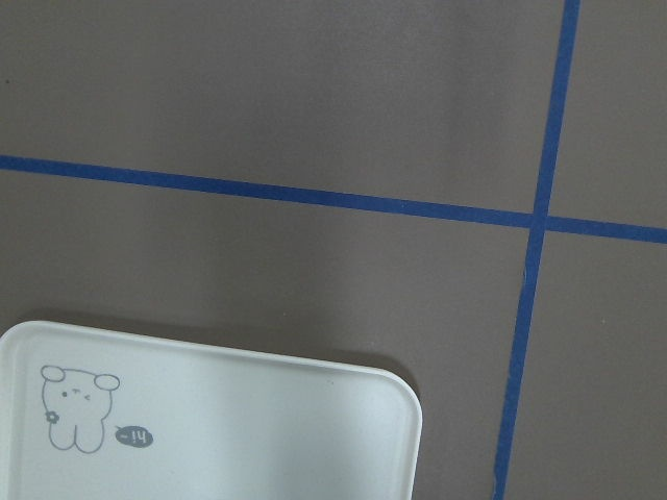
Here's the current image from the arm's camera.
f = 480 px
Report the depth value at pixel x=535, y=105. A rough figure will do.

Roughly 32 centimeters

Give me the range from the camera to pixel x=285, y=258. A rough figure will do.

Roughly 34 centimeters

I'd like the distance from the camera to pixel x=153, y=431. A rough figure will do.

Roughly 35 centimeters

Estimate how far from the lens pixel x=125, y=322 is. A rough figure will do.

Roughly 35 centimeters

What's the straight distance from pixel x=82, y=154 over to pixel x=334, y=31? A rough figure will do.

Roughly 20 centimeters

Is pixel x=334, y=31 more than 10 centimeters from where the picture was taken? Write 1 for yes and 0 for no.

1

